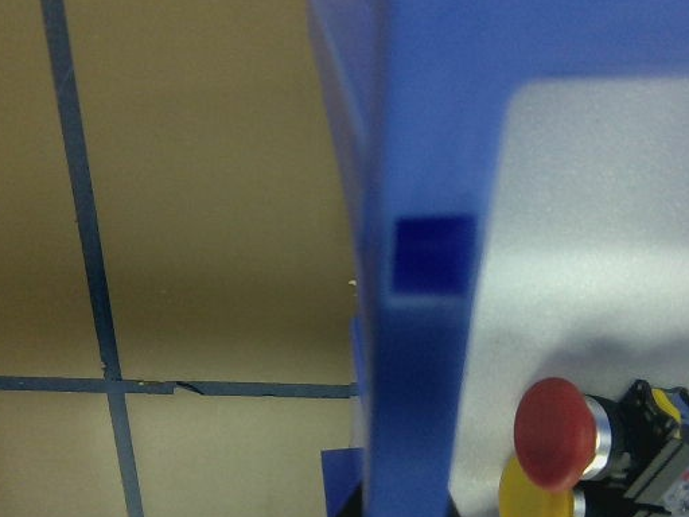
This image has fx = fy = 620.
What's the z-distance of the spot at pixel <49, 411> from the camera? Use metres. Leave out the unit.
0.371
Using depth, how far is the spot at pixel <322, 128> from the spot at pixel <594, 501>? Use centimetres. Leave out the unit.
19.5
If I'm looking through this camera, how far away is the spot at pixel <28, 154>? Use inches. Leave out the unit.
12.0
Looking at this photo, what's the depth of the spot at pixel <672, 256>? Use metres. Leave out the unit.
0.194
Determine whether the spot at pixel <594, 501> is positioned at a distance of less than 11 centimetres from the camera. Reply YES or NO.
NO
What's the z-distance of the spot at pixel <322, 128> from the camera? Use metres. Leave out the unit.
0.298
